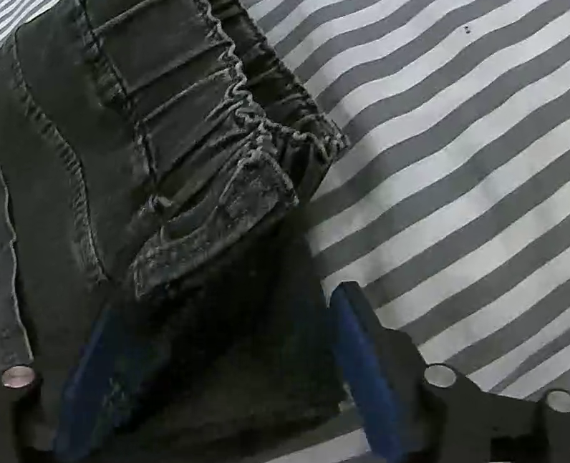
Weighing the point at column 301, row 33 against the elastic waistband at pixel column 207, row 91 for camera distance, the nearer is the elastic waistband at pixel column 207, row 91.
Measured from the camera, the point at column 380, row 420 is 8.0 centimeters away.
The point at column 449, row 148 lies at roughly 13.7 centimeters from the camera.
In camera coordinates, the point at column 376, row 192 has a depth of 14.3 centimeters.
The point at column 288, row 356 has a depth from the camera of 13.1 centimeters.
